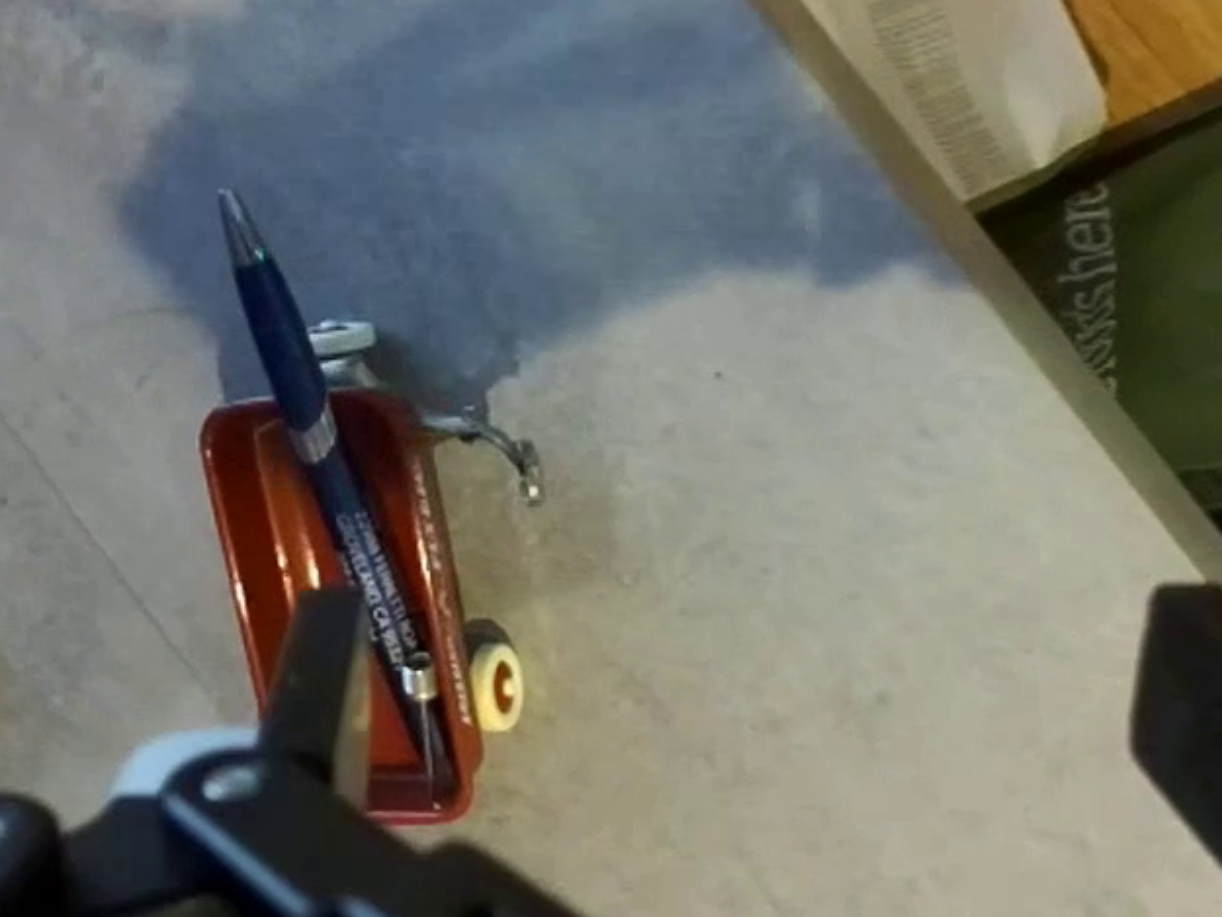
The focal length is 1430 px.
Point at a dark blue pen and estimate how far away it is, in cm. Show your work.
Pixel: (282, 341)
Edges: (225, 190), (446, 777)
Apparent size = √((446 - 225)² + (777 - 190)²) = 627 px
True size ≈ 13.9 cm
Depth = focal length × true size / apparent size = 1430 × 13.9 / 627 = 31.7 cm
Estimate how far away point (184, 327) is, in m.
0.365
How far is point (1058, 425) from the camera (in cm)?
28.9
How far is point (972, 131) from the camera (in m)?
0.818
